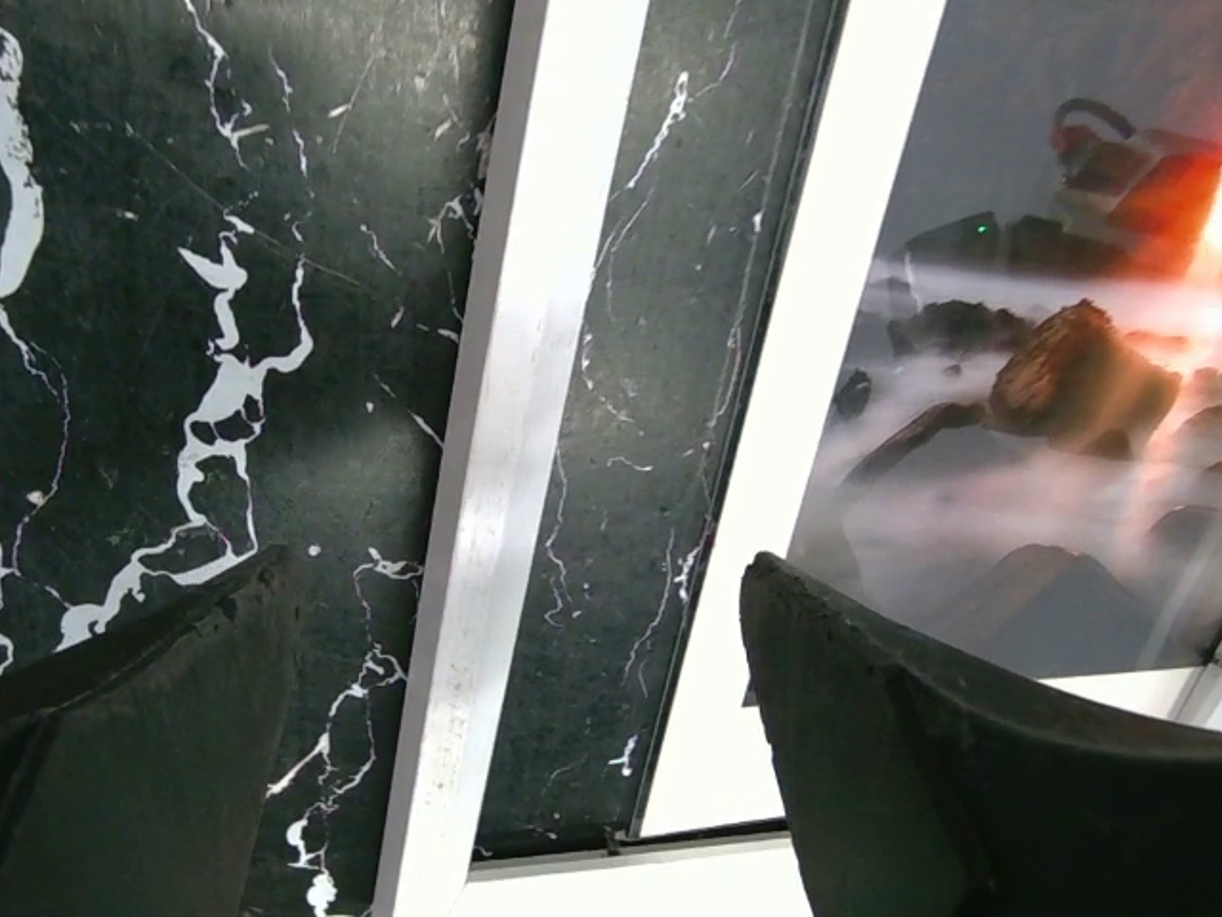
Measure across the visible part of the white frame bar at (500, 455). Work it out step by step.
Actual span ≈ 2.4 cm
Edges: (446, 444), (550, 466)
Apparent span = sqrt((550 - 446)^2 + (466 - 444)^2) = 106 px
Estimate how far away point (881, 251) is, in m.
0.212
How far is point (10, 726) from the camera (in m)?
0.070
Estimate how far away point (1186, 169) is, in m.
0.230
